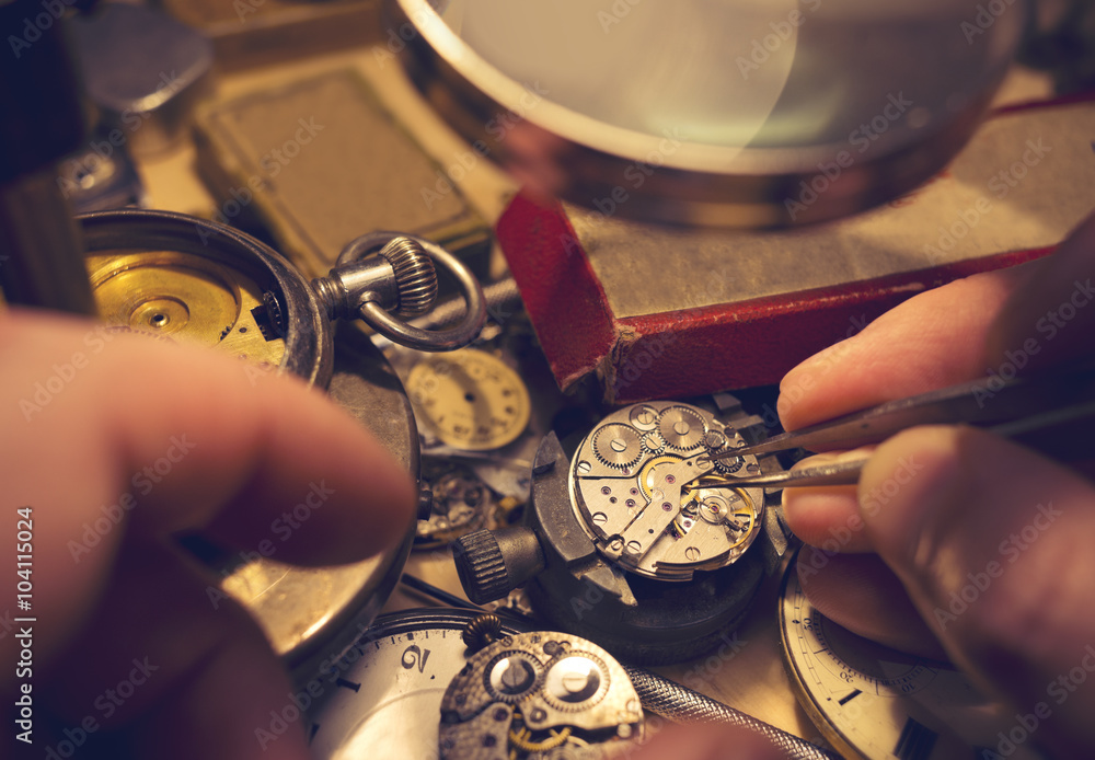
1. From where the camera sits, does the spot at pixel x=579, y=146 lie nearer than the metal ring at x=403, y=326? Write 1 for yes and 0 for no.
1
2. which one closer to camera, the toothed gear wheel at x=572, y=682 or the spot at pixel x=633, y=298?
the toothed gear wheel at x=572, y=682
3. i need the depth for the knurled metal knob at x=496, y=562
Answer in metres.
0.123 m
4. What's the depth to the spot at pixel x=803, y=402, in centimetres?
13.4 cm
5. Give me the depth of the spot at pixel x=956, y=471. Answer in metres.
0.105 m
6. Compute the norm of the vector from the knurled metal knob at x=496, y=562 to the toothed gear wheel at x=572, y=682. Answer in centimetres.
1.6 cm
